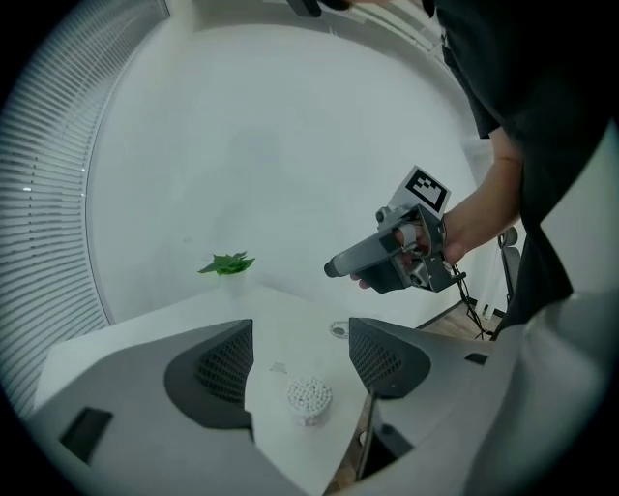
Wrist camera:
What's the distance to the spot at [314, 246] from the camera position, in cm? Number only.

72.9

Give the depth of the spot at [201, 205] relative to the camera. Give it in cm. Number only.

56.9

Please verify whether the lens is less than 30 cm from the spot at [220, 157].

no

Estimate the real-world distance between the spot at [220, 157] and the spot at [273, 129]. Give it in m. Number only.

0.288

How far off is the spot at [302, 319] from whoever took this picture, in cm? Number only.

38.7

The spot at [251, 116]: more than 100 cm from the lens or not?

no

